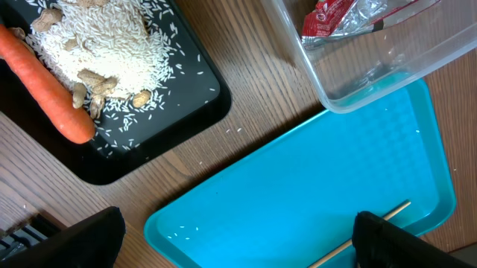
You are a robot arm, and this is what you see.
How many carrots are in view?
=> There is one carrot in view.
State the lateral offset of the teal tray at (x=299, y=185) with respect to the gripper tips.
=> Right: 0.086 meters
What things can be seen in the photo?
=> Trays, rice, peanuts, a carrot, a clear container, a wrapper, a thin stick, gripper fingers
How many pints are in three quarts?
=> There are six pints in three quarts.
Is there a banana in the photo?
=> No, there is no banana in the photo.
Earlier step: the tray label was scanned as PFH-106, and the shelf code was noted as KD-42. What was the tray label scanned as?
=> The tray label was scanned as PFH-106.
